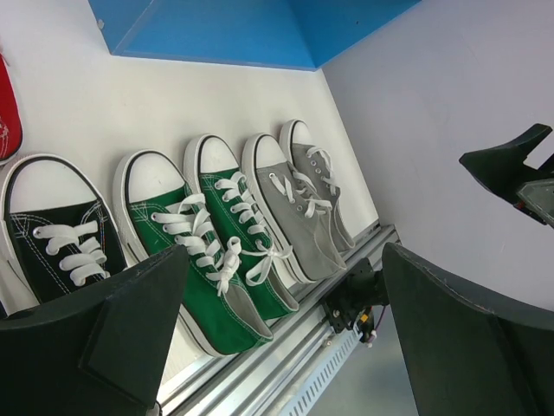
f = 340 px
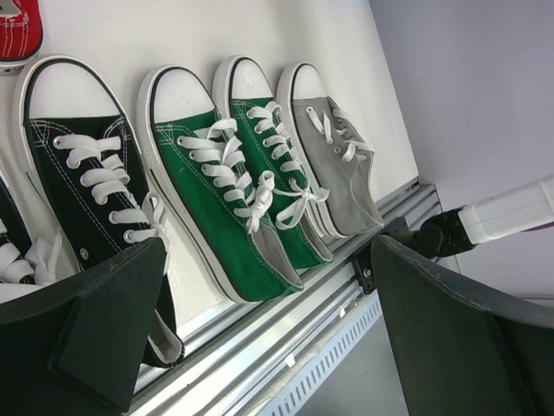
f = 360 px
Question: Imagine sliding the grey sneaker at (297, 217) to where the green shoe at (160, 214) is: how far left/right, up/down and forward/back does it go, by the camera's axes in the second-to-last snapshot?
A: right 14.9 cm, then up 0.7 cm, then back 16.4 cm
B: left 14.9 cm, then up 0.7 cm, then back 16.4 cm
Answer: B

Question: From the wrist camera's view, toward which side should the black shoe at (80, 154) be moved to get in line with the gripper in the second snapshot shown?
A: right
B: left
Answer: A

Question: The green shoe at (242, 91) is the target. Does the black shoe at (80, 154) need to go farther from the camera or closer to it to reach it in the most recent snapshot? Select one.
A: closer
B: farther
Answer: B

